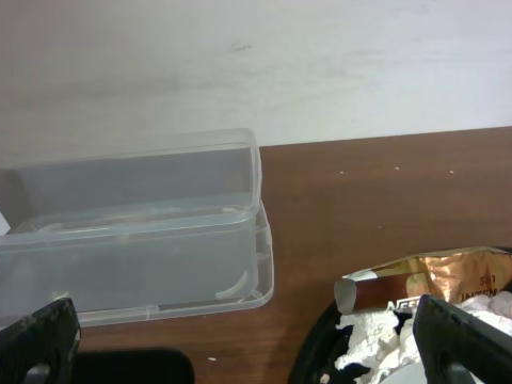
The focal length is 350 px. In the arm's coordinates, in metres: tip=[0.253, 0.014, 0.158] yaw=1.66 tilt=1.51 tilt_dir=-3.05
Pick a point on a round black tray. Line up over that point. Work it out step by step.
Round black tray: at (325, 345)
Spot straight below the gripper: below the picture
Gap right in the picture: about 0.042 m
Gap up in the picture: about 0.101 m
Picture right, in the arm's axes = (cos(yaw), sin(yaw)) = (cos(1.66), sin(1.66)) = (-0.089, 0.996)
Picture up, in the arm's axes = (-sin(yaw), cos(yaw)) = (-0.996, -0.089)
Move = gap right * picture right + gap up * picture up = 0.042 * (-0.089, 0.996) + 0.101 * (-0.996, -0.089) = (-0.104, 0.033) m
Goal = tip + move = (0.253, 0.014) + (-0.104, 0.033) = (0.149, 0.047) m
Distance to move = sqrt((-0.104)^2 + 0.033^2) = 0.109 m
Lined up already (within 0.02 m)? 0.109 >= 0.02, so no
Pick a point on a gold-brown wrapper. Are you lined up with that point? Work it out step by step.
Gold-brown wrapper: at (460, 273)
Spot straight below the gripper: below the picture
Gap right in the picture: about 0.150 m
Gap up in the picture: about 0.132 m
Picture right, in the arm's axes = (cos(yaw), sin(yaw)) = (cos(1.66), sin(1.66)) = (-0.089, 0.996)
Picture up, in the arm's axes = (-sin(yaw), cos(yaw)) = (-0.996, -0.089)
Move = gap right * picture right + gap up * picture up = 0.150 * (-0.089, 0.996) + 0.132 * (-0.996, -0.089) = (-0.145, 0.138) m
Goal = tip + move = (0.253, 0.014) + (-0.145, 0.138) = (0.108, 0.152) m
Distance to move = sqrt((-0.145)^2 + 0.138^2) = 0.200 m
Lined up (within 0.02 m)? 0.200 >= 0.02, so no
